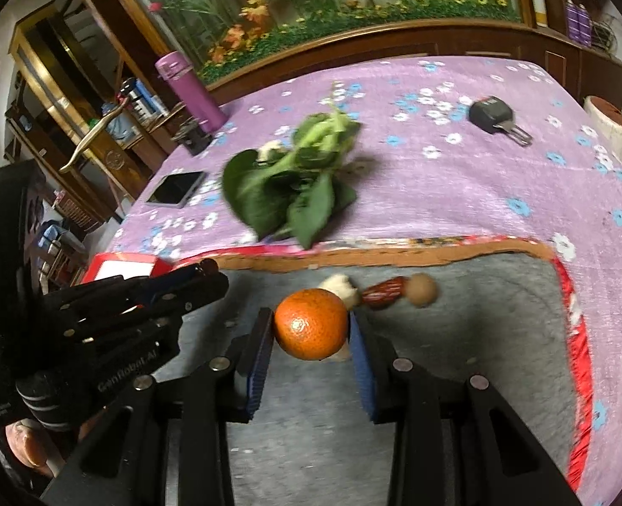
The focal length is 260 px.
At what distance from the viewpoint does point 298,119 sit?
387 millimetres

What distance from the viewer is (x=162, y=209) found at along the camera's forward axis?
0.406 metres

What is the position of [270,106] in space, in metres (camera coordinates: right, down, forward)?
(-0.084, -0.305, 0.478)

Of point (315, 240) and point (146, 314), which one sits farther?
point (315, 240)

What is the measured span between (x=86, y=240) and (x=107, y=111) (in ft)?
9.623

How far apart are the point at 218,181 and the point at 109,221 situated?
3682 millimetres

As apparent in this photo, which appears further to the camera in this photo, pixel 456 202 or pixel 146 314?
pixel 456 202

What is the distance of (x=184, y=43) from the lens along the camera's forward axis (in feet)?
3.162

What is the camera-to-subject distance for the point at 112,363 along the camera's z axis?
0.238 ft

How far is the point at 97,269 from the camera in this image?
378mm

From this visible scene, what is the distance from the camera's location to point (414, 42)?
0.767 meters

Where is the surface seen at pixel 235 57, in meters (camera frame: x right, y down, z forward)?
(-0.382, -0.989, 1.005)

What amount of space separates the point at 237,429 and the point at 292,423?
0.149 feet

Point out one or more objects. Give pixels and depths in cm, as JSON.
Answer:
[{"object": "orange", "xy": [312, 323], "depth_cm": 10.5}]

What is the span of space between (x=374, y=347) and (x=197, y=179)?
15.55 inches

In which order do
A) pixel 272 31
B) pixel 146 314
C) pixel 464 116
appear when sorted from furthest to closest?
pixel 272 31 > pixel 464 116 > pixel 146 314

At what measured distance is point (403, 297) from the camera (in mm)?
164

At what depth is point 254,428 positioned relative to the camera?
152mm
